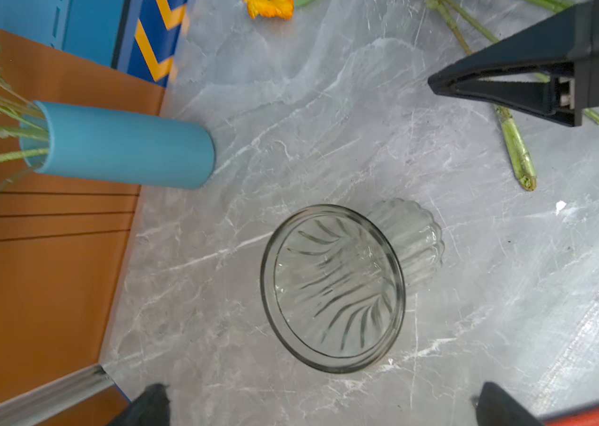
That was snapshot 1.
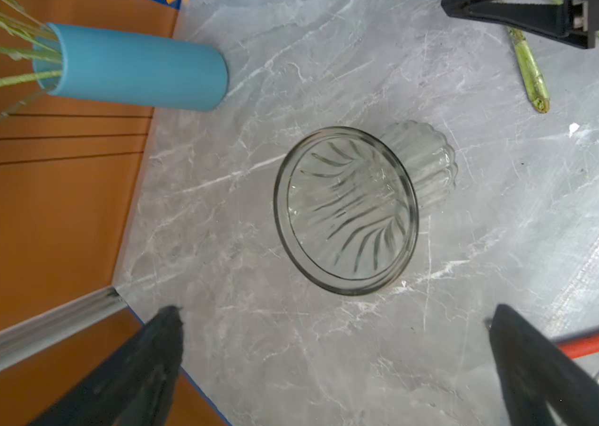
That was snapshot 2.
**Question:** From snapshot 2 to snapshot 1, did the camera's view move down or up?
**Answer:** up

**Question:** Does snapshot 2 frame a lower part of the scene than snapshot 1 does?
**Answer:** yes

